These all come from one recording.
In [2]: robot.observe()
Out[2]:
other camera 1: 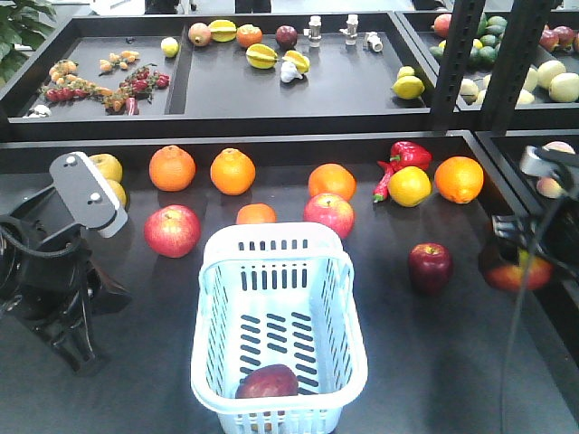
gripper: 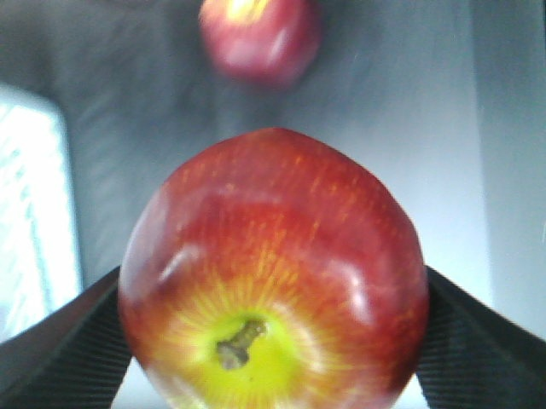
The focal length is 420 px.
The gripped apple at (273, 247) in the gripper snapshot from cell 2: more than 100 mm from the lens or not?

Nope

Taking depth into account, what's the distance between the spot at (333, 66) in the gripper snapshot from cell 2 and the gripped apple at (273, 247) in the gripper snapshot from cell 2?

269 mm

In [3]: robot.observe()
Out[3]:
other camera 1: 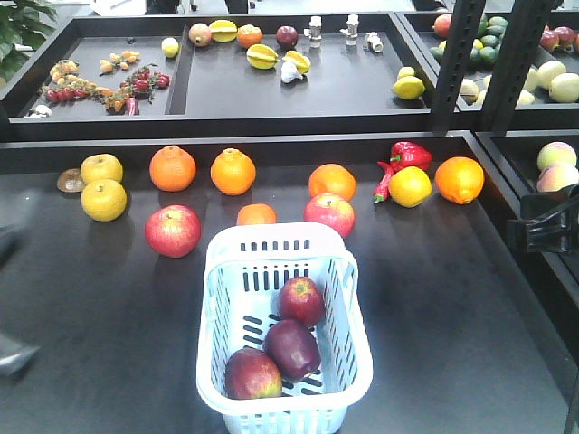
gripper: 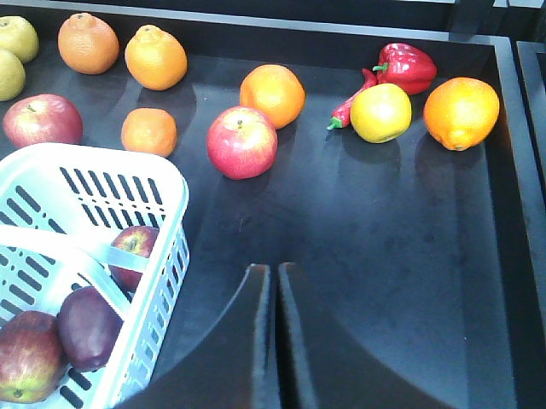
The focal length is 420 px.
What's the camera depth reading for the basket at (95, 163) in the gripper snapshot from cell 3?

437 mm

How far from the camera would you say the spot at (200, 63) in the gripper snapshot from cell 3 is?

760 mm

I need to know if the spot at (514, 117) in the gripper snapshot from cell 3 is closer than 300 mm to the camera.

Nope

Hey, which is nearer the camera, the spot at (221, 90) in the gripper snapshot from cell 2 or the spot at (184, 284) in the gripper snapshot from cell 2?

The spot at (184, 284) in the gripper snapshot from cell 2

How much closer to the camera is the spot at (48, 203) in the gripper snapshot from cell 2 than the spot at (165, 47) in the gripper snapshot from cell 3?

348 mm

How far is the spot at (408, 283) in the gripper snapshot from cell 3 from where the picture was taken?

497 mm

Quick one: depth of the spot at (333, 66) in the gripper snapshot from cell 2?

328 mm

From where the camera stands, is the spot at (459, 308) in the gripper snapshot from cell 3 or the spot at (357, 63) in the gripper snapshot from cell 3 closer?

The spot at (459, 308) in the gripper snapshot from cell 3

